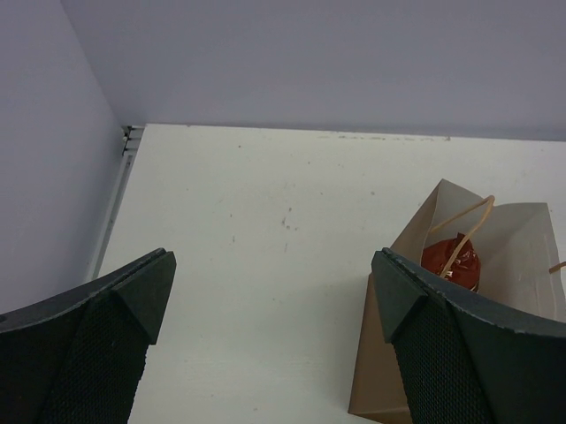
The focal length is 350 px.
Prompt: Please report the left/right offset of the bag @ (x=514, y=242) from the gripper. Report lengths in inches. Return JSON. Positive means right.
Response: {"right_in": 9.5}

